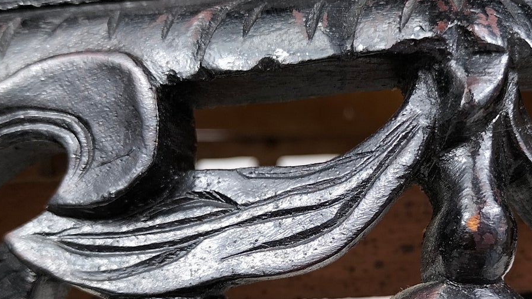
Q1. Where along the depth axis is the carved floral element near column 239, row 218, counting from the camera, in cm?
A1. 24.6 centimetres.

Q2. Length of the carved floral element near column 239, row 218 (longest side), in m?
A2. 0.085 metres.

